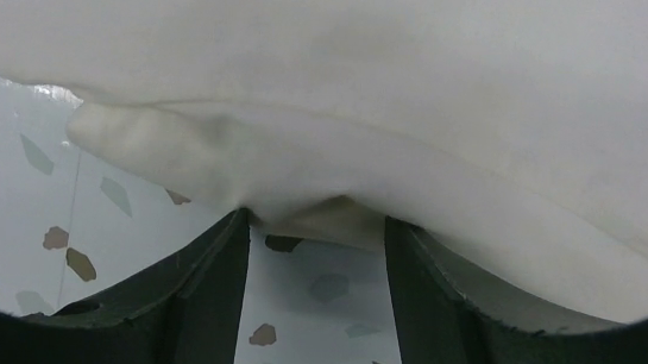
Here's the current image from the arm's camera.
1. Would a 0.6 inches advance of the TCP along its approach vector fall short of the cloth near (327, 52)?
Yes
